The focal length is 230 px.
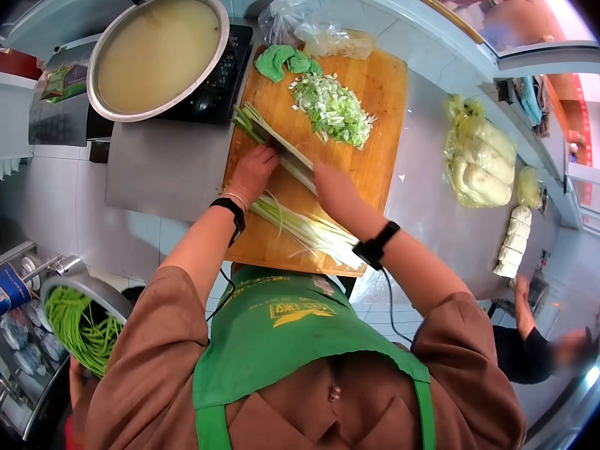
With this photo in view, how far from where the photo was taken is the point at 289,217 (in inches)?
22.44

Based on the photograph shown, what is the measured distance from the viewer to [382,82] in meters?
0.525

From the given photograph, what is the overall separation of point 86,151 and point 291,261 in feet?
5.132

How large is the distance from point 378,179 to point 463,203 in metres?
0.419

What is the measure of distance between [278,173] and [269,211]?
9.4 centimetres

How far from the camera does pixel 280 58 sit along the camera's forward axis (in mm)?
439

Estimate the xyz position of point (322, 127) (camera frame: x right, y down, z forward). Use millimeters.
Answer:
(56, -237, 528)

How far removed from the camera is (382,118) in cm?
55.2

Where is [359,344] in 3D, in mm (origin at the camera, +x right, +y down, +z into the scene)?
(51, 102, 175)

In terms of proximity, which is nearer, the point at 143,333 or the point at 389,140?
the point at 143,333

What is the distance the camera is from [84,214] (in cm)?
105.9

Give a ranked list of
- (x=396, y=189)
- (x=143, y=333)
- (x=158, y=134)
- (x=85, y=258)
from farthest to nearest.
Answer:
(x=85, y=258), (x=396, y=189), (x=158, y=134), (x=143, y=333)

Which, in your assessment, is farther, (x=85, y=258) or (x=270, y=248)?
(x=85, y=258)

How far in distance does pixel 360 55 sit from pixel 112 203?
817 millimetres

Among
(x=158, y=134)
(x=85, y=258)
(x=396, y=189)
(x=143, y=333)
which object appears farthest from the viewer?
(x=85, y=258)

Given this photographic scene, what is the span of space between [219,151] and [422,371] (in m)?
0.638

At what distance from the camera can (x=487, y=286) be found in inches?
36.83

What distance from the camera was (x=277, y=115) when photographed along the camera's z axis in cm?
50.7

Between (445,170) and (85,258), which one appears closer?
(445,170)

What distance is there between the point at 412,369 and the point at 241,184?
435 millimetres

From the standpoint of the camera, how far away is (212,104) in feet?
1.466

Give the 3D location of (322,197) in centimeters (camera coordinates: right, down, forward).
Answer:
(4.0, -4.8, 40.4)

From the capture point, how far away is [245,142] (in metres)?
0.507
